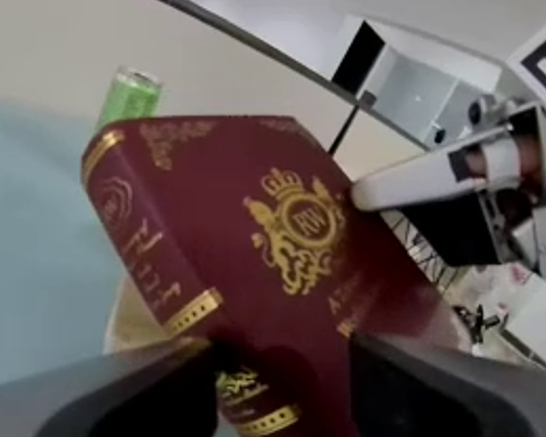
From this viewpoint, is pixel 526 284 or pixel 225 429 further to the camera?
pixel 526 284

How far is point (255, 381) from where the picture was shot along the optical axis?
10.4 cm

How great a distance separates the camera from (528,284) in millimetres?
2582

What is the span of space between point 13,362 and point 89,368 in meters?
0.158

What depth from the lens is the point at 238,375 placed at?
107 millimetres

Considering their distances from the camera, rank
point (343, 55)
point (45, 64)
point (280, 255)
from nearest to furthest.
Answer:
point (280, 255), point (45, 64), point (343, 55)

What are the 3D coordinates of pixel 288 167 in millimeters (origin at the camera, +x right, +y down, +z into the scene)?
(9, -30, 181)

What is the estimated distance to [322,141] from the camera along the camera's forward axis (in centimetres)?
96.6

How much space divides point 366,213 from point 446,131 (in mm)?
5071

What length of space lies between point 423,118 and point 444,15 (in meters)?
2.007

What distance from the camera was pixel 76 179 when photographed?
34.7 centimetres

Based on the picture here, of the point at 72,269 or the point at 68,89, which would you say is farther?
the point at 68,89

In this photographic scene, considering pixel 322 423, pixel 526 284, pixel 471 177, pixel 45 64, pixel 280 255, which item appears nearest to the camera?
pixel 322 423

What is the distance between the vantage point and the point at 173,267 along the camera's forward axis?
11.0 cm

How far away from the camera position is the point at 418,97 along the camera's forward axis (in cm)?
453.8

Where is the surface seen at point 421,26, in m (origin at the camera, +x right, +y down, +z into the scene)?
(1.632, -2.072, 2.871)

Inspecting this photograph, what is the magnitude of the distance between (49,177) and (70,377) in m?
0.344

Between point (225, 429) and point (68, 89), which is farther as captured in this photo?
point (68, 89)

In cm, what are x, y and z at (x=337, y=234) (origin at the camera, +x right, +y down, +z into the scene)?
(3.6, 0.9, 17.7)

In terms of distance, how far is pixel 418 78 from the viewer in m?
4.534

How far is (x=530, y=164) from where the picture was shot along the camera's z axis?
6.26 inches

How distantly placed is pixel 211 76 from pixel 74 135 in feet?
0.993

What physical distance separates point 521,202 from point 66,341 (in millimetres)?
339
